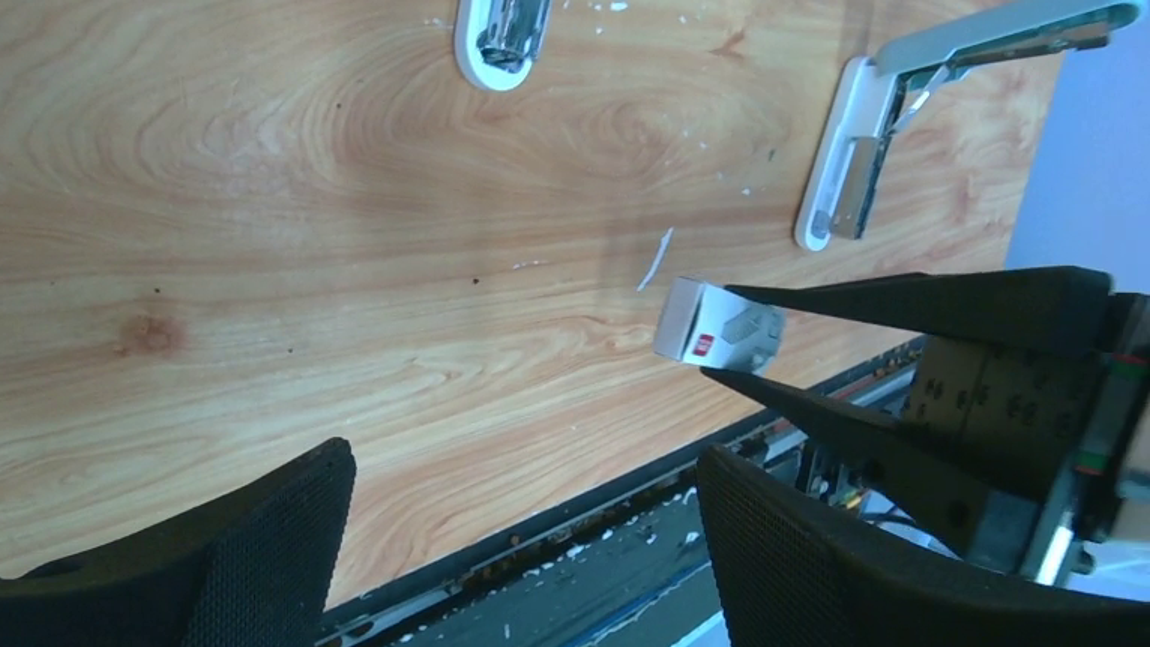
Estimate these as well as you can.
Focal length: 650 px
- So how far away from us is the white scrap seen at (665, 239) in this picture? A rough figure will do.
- 30cm
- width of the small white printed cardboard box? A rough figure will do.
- 3cm
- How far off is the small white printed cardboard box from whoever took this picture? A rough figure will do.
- 24cm
